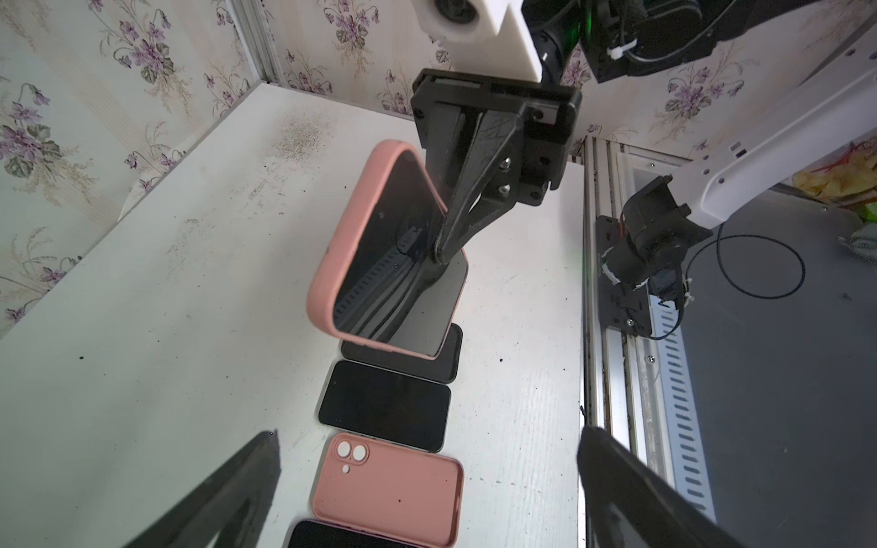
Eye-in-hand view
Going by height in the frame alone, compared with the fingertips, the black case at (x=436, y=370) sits higher.
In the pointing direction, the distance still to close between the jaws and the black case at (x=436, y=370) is 235 millimeters.
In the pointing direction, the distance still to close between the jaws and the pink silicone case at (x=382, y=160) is 54 millimeters.
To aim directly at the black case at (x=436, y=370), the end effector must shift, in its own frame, down.
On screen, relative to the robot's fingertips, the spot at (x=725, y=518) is lower.
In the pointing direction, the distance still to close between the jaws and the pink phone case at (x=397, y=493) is 130 millimeters.
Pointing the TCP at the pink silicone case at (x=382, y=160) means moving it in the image up.
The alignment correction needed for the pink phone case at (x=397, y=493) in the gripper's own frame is 34 millimeters left and 255 millimeters down.
